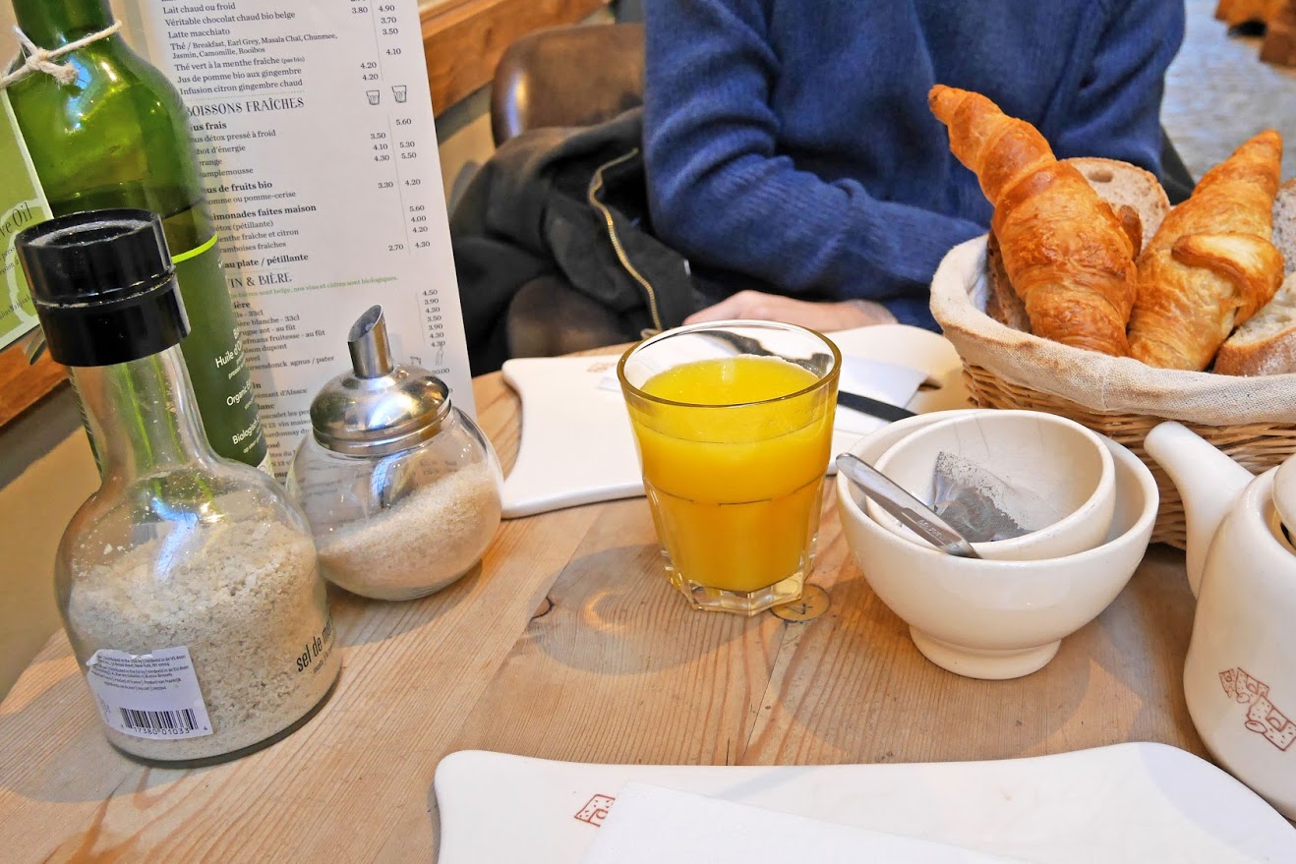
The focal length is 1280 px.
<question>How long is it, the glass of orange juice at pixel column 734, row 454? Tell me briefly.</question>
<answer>It's 11.6 centimeters long.</answer>
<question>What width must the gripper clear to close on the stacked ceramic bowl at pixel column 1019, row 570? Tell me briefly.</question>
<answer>That'd be about 10.9 centimeters.</answer>
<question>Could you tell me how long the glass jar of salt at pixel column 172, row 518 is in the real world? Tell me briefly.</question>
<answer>Somewhere around 18.5 centimeters.</answer>
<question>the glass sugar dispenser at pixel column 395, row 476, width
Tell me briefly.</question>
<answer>7.9 centimeters</answer>
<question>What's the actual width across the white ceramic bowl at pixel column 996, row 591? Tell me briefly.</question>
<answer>My estimate is 9.3 centimeters.</answer>
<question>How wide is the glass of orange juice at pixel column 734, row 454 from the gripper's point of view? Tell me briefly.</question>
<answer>Looks like 7.5 centimeters.</answer>
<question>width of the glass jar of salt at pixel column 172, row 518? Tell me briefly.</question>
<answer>Approximately 7.6 centimeters.</answer>
